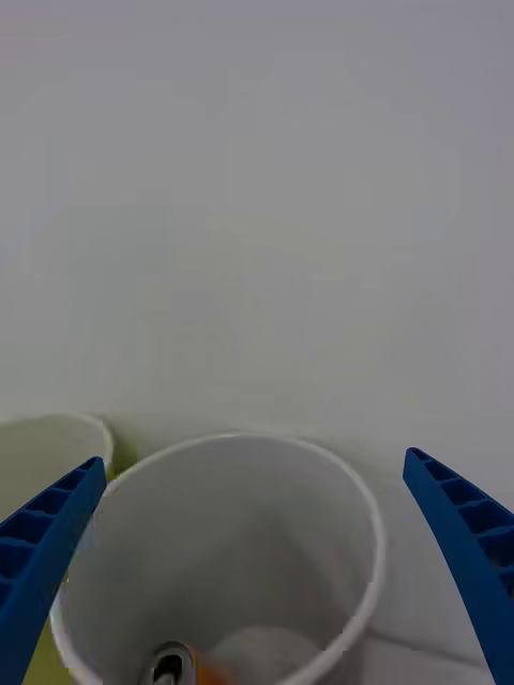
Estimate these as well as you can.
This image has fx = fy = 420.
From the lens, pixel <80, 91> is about 303 millimetres away.
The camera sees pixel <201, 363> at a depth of 352 millimetres.
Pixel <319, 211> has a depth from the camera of 272 millimetres.
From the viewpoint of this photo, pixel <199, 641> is 359 millimetres away.
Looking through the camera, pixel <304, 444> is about 336 millimetres away.
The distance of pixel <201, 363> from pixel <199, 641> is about 242 millimetres.
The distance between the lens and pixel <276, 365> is 326 millimetres.
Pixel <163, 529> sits 345 millimetres from the camera.
